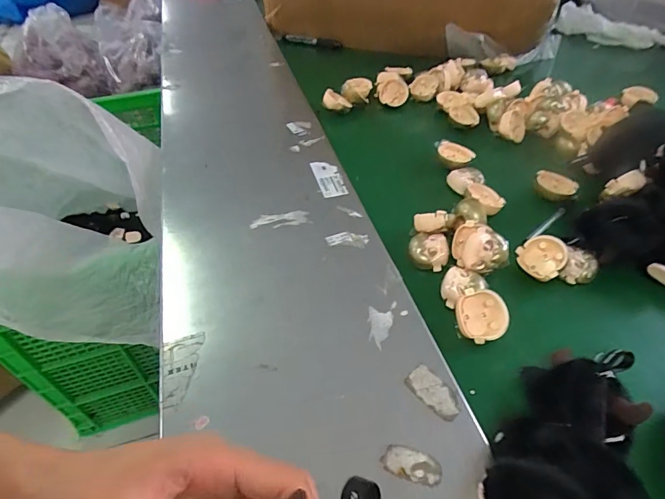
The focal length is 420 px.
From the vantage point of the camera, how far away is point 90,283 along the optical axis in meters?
0.647

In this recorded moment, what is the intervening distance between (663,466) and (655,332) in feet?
0.480

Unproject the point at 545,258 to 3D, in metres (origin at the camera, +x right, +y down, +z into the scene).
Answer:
(0.231, 0.010, 0.457)

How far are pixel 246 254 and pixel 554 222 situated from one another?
0.377 metres

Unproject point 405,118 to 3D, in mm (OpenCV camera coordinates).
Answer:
(124, -222, 715)

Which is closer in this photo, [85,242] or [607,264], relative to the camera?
[607,264]

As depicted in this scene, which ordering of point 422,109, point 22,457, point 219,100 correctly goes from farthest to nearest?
1. point 219,100
2. point 422,109
3. point 22,457

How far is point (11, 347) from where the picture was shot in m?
0.746

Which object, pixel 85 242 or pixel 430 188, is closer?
pixel 430 188

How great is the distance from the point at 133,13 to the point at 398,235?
5.133 ft

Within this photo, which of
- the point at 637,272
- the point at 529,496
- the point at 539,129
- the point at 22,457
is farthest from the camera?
the point at 539,129

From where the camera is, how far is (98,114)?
0.495 meters

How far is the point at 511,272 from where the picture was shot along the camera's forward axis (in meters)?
0.469

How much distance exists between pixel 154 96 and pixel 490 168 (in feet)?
2.849

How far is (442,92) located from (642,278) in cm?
42.4

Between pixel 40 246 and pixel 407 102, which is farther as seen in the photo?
pixel 407 102

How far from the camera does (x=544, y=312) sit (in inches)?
17.54

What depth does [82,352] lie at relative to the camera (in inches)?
32.22

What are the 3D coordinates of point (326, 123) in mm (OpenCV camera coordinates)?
(-10, -217, 723)

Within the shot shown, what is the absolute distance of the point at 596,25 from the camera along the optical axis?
936 mm

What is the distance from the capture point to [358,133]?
0.717m

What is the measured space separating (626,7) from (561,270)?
1044mm

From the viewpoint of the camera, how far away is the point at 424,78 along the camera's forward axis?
2.466ft
